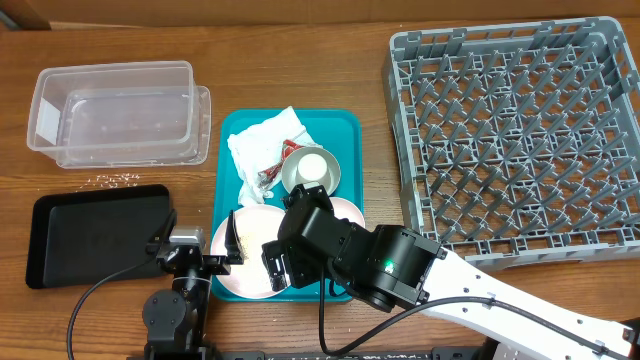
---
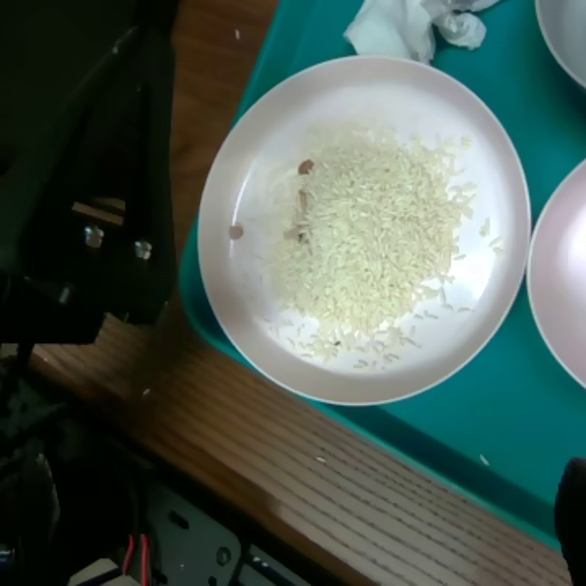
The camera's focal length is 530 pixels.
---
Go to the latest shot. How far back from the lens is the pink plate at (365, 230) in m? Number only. 0.283
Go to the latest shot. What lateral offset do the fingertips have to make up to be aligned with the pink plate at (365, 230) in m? right 0.032
